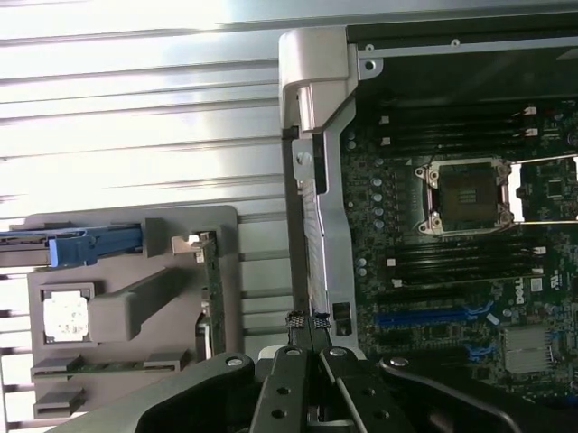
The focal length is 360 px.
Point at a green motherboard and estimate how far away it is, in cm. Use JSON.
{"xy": [461, 194], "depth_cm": 35.1}
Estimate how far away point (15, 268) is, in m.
0.216
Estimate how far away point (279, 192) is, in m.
0.371
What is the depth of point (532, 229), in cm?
35.5
